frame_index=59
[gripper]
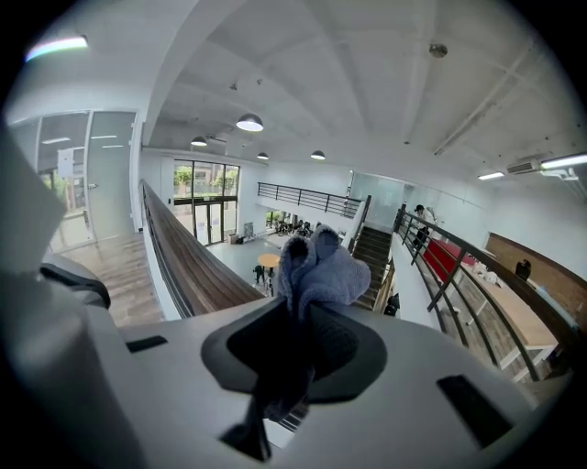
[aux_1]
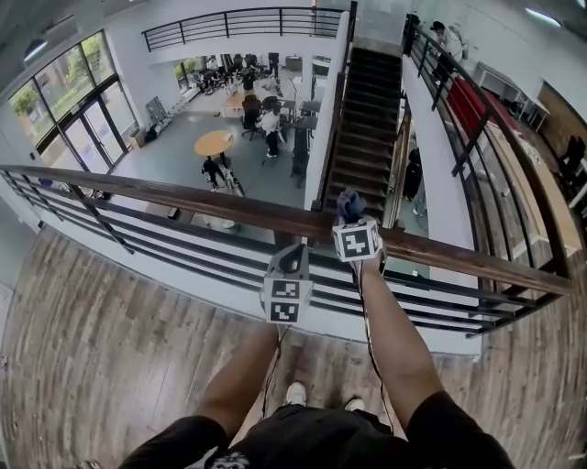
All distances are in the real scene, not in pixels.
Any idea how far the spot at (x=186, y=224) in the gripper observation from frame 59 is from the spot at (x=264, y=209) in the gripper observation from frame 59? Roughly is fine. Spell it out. Five hundred thirteen centimetres.
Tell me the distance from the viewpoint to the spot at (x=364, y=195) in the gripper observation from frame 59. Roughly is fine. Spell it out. Six hundred eighty-six centimetres.
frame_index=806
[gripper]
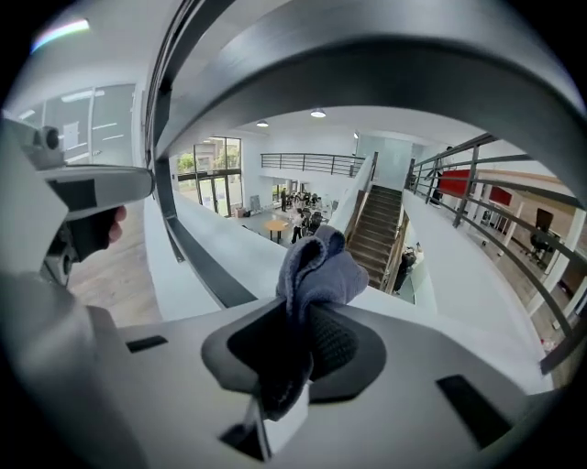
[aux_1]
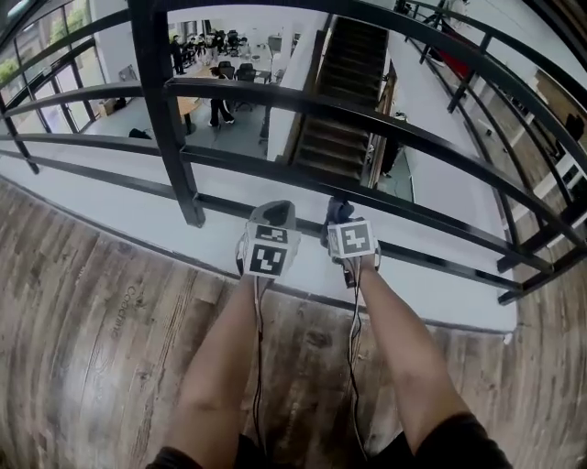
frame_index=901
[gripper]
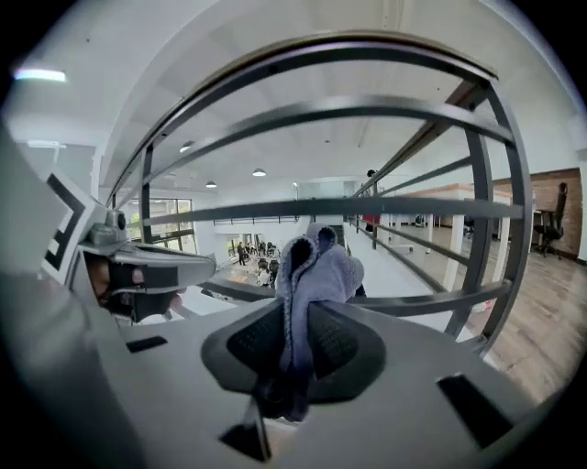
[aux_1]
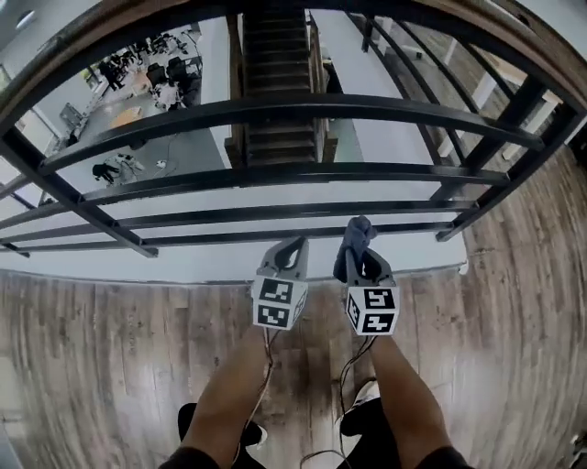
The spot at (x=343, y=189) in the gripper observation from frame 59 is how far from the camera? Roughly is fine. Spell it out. Six hundred thirteen centimetres.
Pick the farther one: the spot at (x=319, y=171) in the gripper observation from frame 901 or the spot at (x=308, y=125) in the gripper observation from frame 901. The spot at (x=319, y=171) in the gripper observation from frame 901.
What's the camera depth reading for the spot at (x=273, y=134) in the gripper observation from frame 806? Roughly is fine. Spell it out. Seven hundred twenty-six centimetres.
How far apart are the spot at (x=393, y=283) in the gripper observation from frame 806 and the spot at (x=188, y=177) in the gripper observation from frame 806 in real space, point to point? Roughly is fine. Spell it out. Eight hundred seventy-four centimetres.
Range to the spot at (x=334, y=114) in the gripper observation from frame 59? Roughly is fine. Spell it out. Three hundred sixty centimetres.
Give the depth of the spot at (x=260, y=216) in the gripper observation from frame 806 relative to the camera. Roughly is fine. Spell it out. Eight hundred sixty-eight centimetres.
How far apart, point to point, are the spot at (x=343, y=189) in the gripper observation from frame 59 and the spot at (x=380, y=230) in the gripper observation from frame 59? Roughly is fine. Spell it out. Two hundred fifty-one centimetres.
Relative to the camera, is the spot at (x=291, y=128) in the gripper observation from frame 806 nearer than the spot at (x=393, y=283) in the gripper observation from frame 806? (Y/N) N.
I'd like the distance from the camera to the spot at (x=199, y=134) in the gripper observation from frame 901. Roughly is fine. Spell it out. Three hundred seventy centimetres.
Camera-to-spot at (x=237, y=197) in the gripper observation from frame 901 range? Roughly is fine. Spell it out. Seven hundred eighty-nine centimetres.
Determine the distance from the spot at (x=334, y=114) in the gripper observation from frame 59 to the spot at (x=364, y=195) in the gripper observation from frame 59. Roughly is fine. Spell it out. Four hundred fifty-one centimetres.
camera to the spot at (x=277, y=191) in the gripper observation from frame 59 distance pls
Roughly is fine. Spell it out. Seven hundred eighty-nine centimetres.
